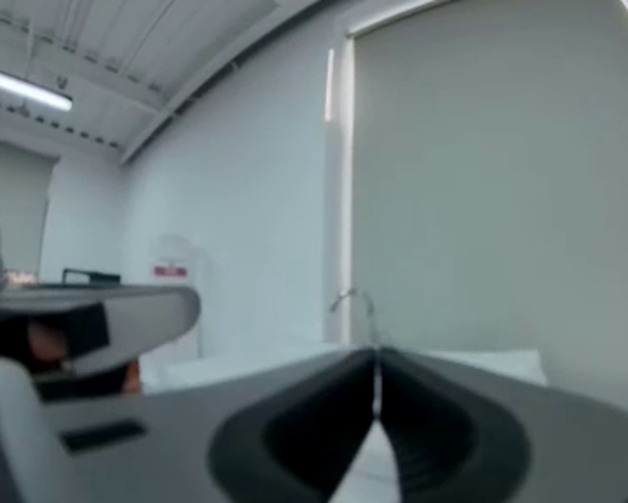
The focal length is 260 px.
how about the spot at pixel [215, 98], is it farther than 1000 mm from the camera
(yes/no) Yes.
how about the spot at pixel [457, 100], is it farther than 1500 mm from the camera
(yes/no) No.
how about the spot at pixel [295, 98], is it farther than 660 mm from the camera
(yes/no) Yes.
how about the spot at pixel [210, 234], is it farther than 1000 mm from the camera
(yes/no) Yes.
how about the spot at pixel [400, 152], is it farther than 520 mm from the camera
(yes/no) Yes.
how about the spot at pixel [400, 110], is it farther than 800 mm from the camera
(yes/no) Yes.
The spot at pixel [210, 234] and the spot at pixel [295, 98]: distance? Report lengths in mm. 1001 mm.
